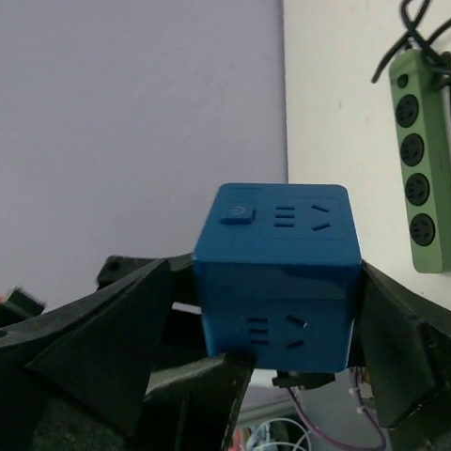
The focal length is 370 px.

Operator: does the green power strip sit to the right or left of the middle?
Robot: right
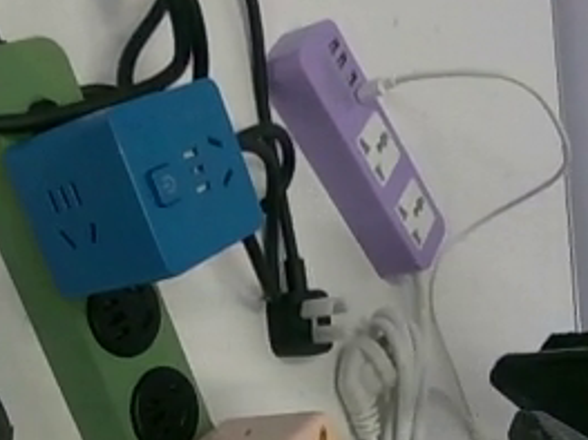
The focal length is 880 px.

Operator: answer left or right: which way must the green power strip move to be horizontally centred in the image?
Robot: right
